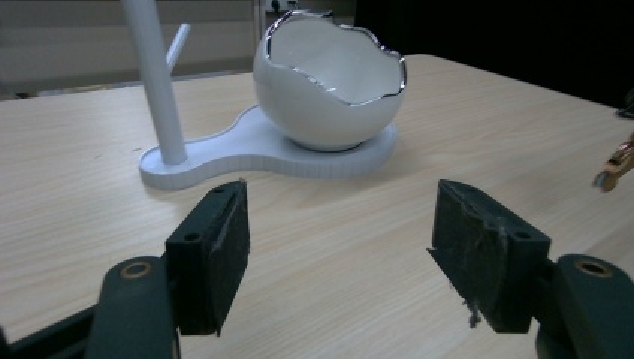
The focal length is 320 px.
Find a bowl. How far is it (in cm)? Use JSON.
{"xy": [331, 78], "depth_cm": 33.6}
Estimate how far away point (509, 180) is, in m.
0.291
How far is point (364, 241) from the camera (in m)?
0.215
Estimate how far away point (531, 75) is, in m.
0.971
